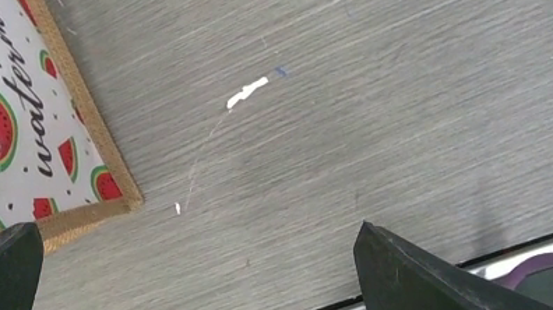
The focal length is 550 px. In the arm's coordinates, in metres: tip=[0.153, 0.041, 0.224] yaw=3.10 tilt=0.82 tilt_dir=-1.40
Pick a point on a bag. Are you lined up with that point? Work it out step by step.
Bag: at (31, 133)
Spot straight below the gripper: (275, 175)
Error right in the picture ≈ -0.122 m
Error up in the picture ≈ 0.027 m
Picture right, in the arm's axes = (cos(yaw), sin(yaw)) = (cos(3.10), sin(3.10)) = (-0.999, 0.042)
Picture up, in the arm's axes = (-sin(yaw), cos(yaw)) = (-0.042, -0.999)
Move = error right × picture right + error up × picture up = -0.122 × (-0.999, 0.042) + 0.027 × (-0.042, -0.999) = (0.121, -0.032) m
Target = tip + move = (0.153, 0.041) + (0.121, -0.032) = (0.274, 0.009) m
Distance to move = √(0.121² + (-0.032)²) = 0.125 m
Lined up (within 0.02 m)? 0.125 ≥ 0.02, so no
